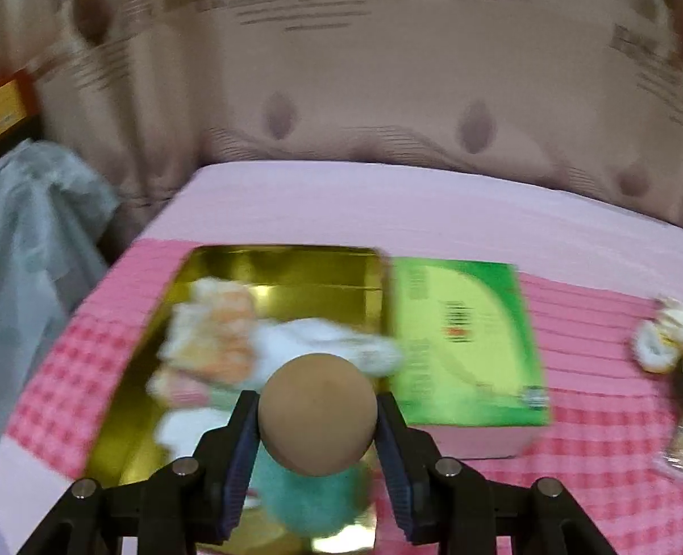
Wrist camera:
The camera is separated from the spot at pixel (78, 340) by 11 in.
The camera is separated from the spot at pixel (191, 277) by 11 in.
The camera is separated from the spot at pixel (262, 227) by 16 in.
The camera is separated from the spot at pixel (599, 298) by 12 in.
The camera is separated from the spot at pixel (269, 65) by 17 in.
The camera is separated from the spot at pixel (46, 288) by 21 in.
